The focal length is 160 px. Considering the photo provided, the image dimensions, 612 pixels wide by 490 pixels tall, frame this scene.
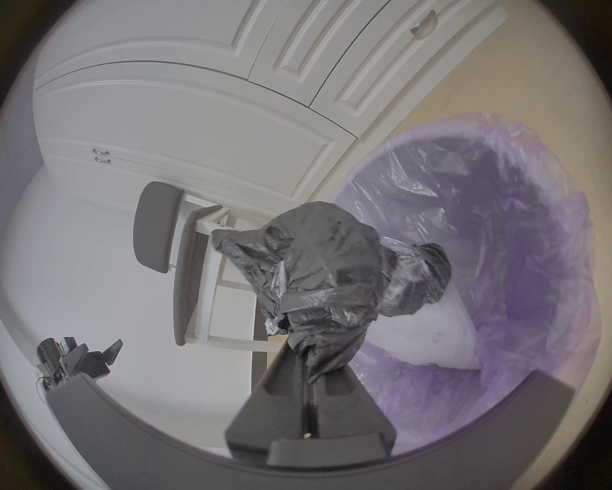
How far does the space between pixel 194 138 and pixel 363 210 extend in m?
0.590

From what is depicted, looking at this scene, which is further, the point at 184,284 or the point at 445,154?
the point at 184,284

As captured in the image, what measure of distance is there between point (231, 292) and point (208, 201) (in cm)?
60.0

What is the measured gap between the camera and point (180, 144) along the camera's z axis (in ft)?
1.401

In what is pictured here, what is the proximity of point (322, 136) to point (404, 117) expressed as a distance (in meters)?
0.271

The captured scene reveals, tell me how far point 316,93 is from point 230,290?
3.566 feet

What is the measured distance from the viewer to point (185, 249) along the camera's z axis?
0.974 feet

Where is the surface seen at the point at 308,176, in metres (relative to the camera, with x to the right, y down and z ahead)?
(0.011, -0.260, 0.597)

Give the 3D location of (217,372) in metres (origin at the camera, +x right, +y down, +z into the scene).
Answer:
(-0.492, 0.705, 0.719)

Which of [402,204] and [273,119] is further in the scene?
[273,119]

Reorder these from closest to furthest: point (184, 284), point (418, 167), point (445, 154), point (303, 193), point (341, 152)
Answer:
point (445, 154)
point (418, 167)
point (184, 284)
point (341, 152)
point (303, 193)

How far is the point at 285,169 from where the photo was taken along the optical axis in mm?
567

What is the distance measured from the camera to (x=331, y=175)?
1.959 feet

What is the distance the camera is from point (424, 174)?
0.106m

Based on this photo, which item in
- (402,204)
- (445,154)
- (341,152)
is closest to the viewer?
(445,154)

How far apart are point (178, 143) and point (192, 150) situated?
5.9 cm

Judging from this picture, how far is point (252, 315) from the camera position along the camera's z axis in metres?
0.992

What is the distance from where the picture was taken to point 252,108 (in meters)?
0.373

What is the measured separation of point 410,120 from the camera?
0.368 meters

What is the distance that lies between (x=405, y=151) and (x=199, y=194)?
0.771m

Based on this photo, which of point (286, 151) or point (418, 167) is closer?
point (418, 167)

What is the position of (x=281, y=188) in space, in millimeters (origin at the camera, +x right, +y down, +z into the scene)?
(-97, -232, 640)

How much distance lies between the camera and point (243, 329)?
0.924m
